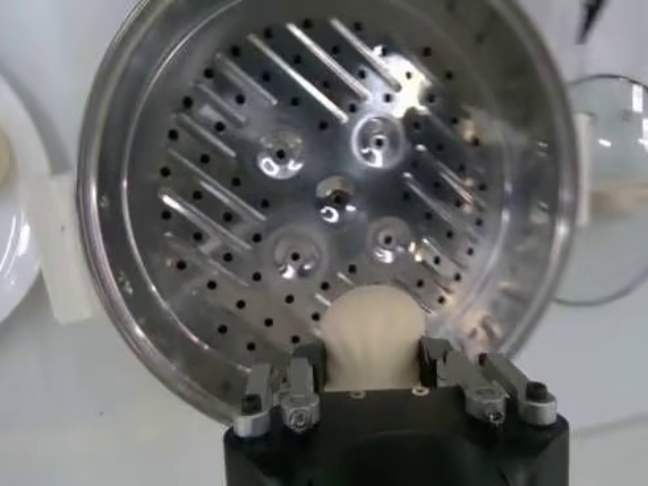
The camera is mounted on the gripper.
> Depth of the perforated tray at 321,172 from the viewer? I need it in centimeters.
Depth: 31.5 cm.
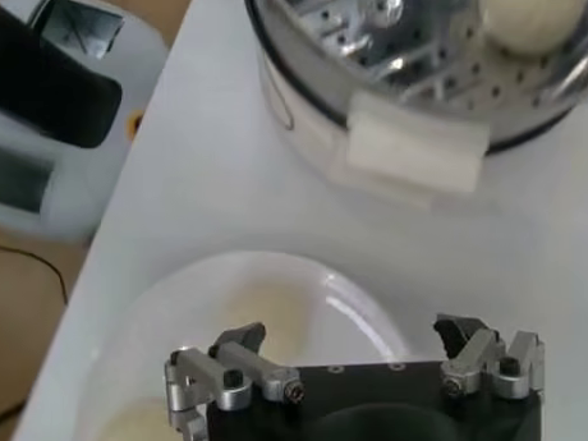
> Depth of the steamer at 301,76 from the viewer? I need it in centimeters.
Depth: 29.3 cm.
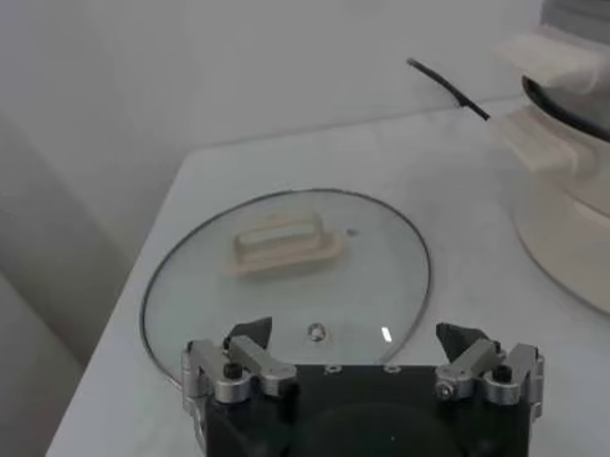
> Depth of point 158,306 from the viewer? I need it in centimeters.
Depth: 40.0 cm.
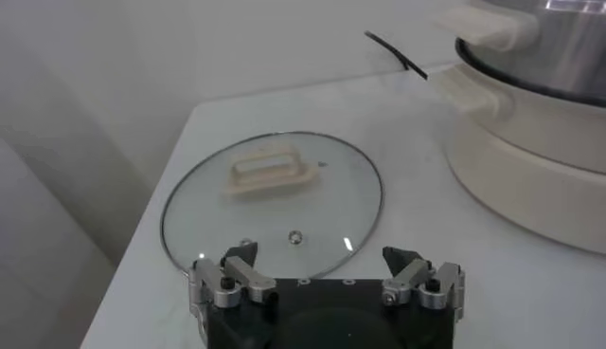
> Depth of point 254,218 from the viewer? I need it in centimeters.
Depth: 36.8 cm.
